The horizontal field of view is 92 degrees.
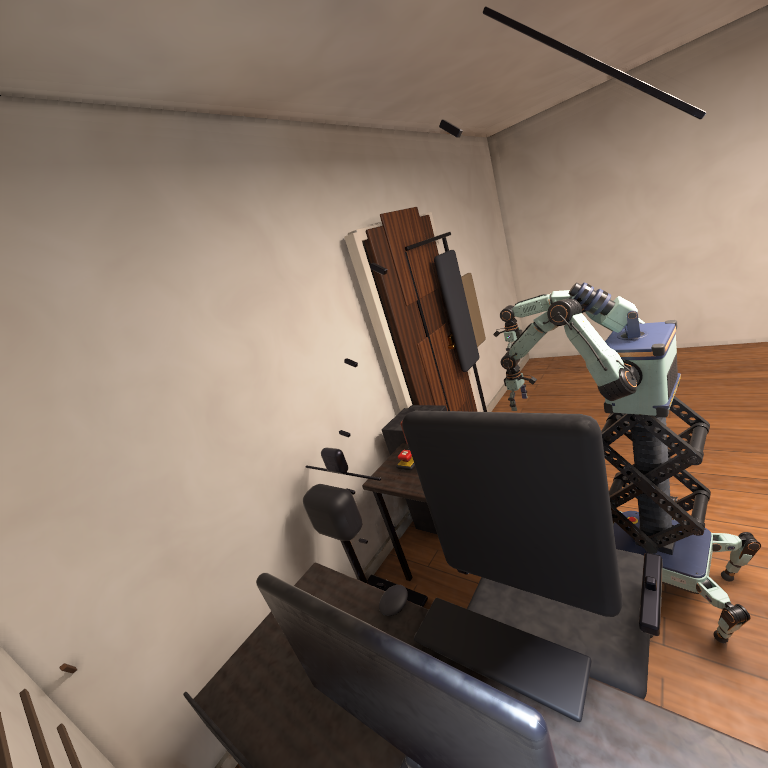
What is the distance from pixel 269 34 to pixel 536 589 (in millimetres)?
2013

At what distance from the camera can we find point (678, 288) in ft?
12.460

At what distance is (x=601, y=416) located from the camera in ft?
10.804

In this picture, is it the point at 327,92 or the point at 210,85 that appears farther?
the point at 327,92

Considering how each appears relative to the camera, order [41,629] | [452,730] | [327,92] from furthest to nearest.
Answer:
1. [327,92]
2. [41,629]
3. [452,730]

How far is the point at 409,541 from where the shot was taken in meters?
2.615

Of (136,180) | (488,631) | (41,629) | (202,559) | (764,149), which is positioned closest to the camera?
(488,631)

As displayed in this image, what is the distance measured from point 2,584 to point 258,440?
3.124 feet

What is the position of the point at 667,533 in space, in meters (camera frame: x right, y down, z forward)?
(1.221, 0.644, 1.595)

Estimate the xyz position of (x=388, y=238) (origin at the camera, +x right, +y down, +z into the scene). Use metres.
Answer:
(0.030, -0.960, 2.442)

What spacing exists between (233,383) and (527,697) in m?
1.565

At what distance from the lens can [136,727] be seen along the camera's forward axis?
1405 millimetres

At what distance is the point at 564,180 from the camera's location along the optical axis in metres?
3.935

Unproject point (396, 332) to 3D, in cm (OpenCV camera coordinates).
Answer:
(8.5, -35.1, 252.6)

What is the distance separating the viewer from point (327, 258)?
2.233 meters

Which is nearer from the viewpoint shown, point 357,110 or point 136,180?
point 136,180

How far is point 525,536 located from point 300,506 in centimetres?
135.5

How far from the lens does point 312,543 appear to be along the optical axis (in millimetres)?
2083

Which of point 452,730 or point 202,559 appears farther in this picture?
point 202,559

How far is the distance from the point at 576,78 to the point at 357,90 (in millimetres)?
2246

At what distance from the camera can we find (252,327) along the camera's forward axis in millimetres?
1831

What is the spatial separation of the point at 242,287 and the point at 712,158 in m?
4.163

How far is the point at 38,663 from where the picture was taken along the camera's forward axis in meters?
1.201
